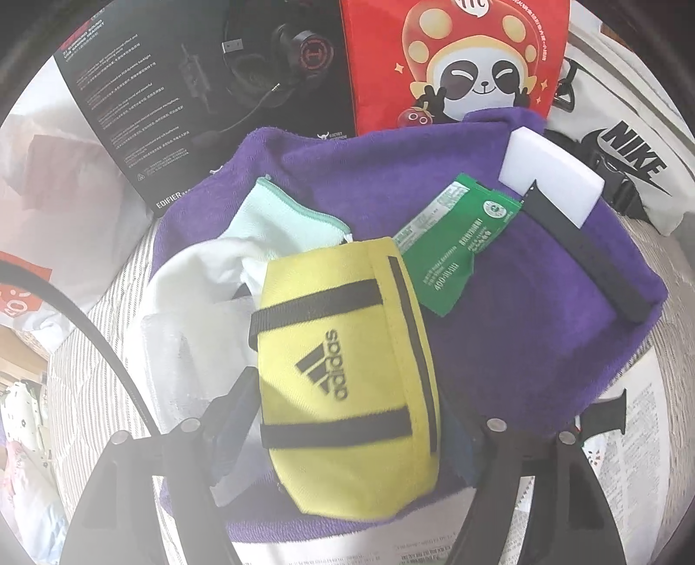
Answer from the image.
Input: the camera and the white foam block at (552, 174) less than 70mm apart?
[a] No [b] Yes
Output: [a] No
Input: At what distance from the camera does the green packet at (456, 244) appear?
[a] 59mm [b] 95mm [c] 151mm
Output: [c] 151mm
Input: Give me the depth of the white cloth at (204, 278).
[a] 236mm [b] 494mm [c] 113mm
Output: [c] 113mm
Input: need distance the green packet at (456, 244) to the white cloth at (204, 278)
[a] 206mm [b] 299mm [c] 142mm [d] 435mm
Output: [c] 142mm
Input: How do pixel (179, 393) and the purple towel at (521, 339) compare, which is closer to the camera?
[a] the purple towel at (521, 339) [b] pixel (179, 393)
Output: [b] pixel (179, 393)
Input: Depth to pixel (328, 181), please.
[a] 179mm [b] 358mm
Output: [a] 179mm
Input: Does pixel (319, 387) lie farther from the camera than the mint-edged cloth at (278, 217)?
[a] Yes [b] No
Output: [b] No
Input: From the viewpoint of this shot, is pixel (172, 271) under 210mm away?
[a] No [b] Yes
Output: [b] Yes
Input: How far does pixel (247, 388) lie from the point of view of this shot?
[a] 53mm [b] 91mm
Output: [b] 91mm
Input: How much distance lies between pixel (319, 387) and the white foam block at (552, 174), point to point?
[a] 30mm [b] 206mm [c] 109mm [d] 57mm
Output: [b] 206mm
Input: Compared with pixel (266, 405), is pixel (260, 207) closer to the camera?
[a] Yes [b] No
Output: [b] No
